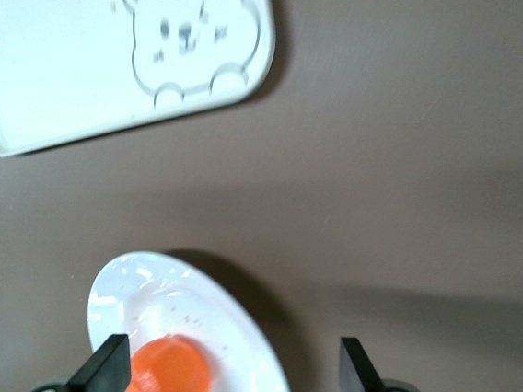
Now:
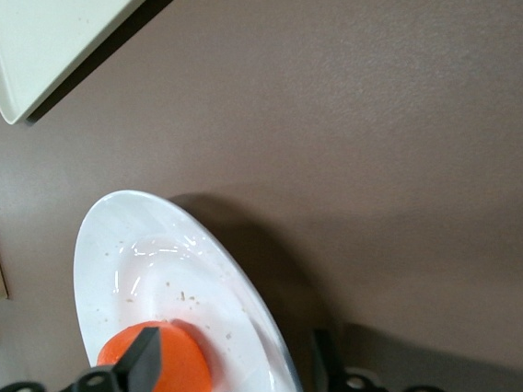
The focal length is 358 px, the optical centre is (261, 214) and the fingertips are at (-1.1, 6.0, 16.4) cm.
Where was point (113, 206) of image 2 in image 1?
[125, 262]
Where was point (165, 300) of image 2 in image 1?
[169, 320]
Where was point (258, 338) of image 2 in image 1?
[249, 347]
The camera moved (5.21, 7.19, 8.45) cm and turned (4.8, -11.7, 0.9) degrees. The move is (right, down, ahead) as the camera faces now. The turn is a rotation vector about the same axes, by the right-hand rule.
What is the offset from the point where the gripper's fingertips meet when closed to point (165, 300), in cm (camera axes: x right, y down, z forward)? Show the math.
Same point in image 1: (169, 320)
Lens distortion: small
With the camera's turn undone = (169, 320) rotated by (-4.8, 11.7, -0.9) degrees = (244, 351)
Shift in x = 244 - 165 = 79 px
Pixels from centre = 244 - 261 = -17 px
Depth = (focal length * move right - pixels from centre * move ahead) / shift = (358 * 5.21 - (-17) * 8.45) / 79 = (1865.18 - (-143.65)) / 79 = 2008.83 / 79 = 25.4 cm
Right of the camera = (x - centre x) * depth / focal length = (165 - 261) * 25.4 / 358 = -6.8 cm
Down from the camera = (y - centre y) * depth / focal length = (300 - 214) * 25.4 / 358 = 6.1 cm
Offset = (right, down, depth) - fingertips = (-6.8, 6.1, 25.4) - (-1.1, 6.0, 16.4) = (-5.7, 0.1, 9.0) cm
Between the fingers? no
